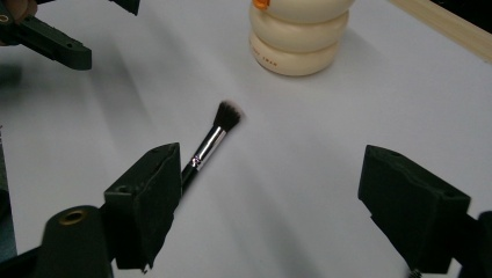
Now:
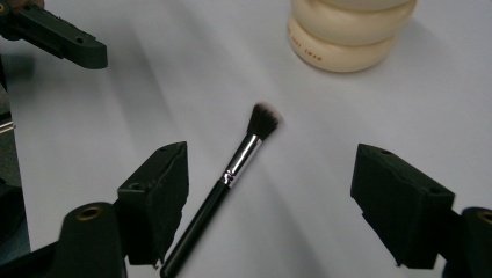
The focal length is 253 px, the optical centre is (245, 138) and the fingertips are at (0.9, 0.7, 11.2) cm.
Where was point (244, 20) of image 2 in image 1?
[213, 35]
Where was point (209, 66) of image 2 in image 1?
[181, 73]
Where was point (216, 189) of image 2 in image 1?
[185, 172]
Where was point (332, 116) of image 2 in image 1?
[288, 111]
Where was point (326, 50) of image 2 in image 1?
[281, 57]
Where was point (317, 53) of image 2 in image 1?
[273, 60]
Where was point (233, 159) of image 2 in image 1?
[201, 146]
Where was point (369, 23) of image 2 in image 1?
[314, 33]
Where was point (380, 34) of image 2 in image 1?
[322, 41]
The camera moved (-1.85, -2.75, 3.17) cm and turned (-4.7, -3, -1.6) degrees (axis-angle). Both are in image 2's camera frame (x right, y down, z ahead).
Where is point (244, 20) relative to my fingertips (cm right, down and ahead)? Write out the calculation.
In image 1: (213, 35)
Lens distortion: small
With the camera's turn undone = (213, 35) rotated by (4.7, 3, 1.6) degrees = (229, 10)
Disparity in x = 229 - 244 = -15 px
Pixels from centre = 229 - 245 = -16 px
Depth = (focal length × move right - pixels from centre × move ahead) / disparity = (253 × (-1.85) - (-16) × 3.17) / (-15) = (-468.05 - (-50.72)) / (-15) = -417.33 / (-15) = 27.8 cm
Right of the camera = (x - centre x) × depth / focal length = (244 - 245) × 27.8 / 253 = -0.1 cm
Down from the camera = (y - centre y) × depth / focal length = (20 - 138) × 27.8 / 253 = -13.0 cm
From the fingertips = (right, down, depth) - fingertips = (-0.1, -13.0, 27.8) - (0.9, 0.7, 11.2) = (-1.0, -13.7, 16.6) cm
Would closing now pinch that exact spot? no
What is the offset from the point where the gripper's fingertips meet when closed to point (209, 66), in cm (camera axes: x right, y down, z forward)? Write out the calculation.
In image 1: (181, 73)
Lens distortion: small
With the camera's turn undone = (181, 73) rotated by (4.7, 3, 1.6) degrees = (196, 50)
Disparity in y = 50 - 66 = -16 px
Pixels from centre = 50 - 138 = -88 px
Depth = (focal length × move down - pixels from centre × move ahead) / disparity = (253 × (-2.75) - (-88) × 3.17) / (-16) = (-695.75 - (-278.96)) / (-16) = -416.79 / (-16) = 26.0 cm
Right of the camera = (x - centre x) × depth / focal length = (209 - 245) × 26.0 / 253 = -3.7 cm
Down from the camera = (y - centre y) × depth / focal length = (66 - 138) × 26.0 / 253 = -7.4 cm
From the fingertips = (right, down, depth) - fingertips = (-3.7, -7.4, 26.0) - (0.9, 0.7, 11.2) = (-4.6, -8.1, 14.8) cm
Would closing now pinch that exact spot? no
